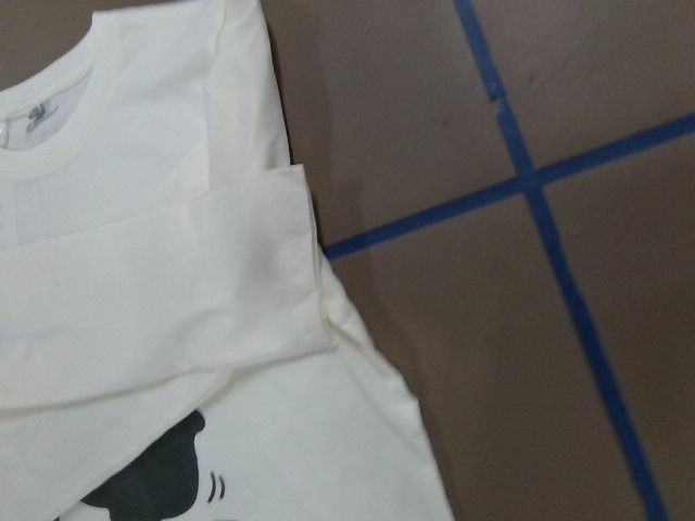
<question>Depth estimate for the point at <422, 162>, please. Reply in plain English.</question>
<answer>Close to 0.309 m.</answer>
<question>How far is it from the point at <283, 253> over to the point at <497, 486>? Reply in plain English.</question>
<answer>About 0.187 m apart.</answer>
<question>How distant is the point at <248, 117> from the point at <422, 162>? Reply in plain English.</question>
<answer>About 0.131 m apart.</answer>
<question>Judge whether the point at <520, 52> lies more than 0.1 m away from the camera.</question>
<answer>yes</answer>
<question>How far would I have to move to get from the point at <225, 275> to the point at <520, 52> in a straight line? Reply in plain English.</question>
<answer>approx 0.233 m</answer>
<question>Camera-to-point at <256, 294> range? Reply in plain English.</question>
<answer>The point at <256, 294> sits about 0.330 m away.</answer>
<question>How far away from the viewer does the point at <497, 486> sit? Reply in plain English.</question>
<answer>Estimated at 0.280 m.</answer>
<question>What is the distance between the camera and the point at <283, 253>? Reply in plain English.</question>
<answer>Roughly 0.326 m.</answer>
